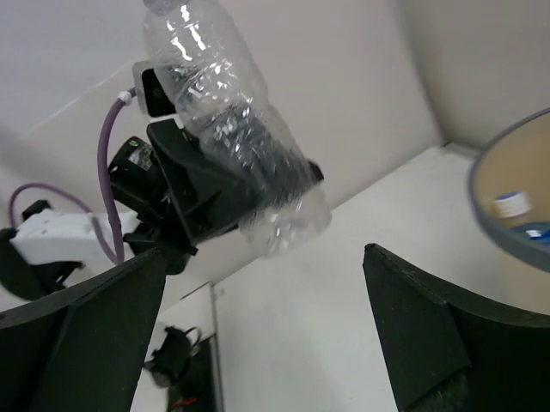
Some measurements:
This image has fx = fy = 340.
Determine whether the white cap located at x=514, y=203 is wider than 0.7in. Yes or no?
Yes.
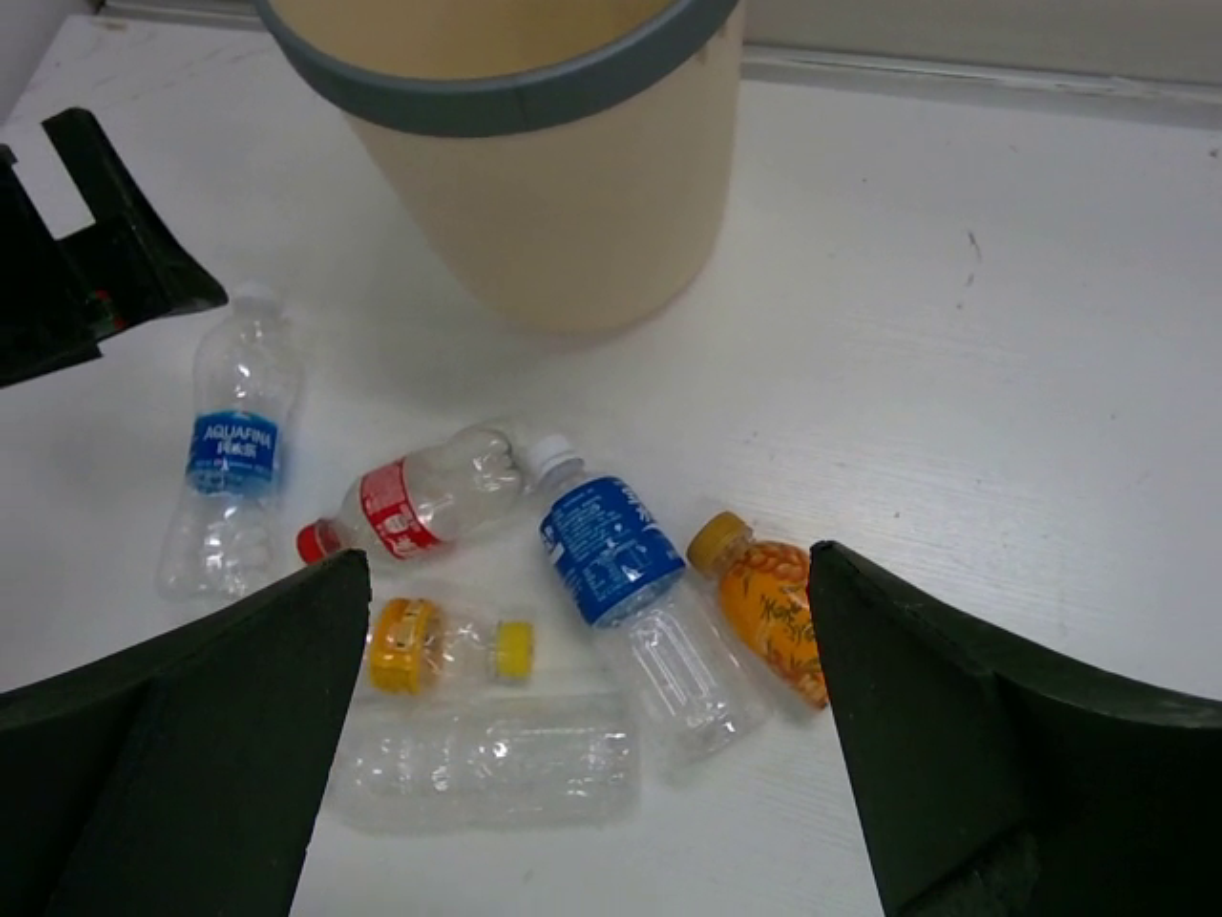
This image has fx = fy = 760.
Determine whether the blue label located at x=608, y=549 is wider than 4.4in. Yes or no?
No.
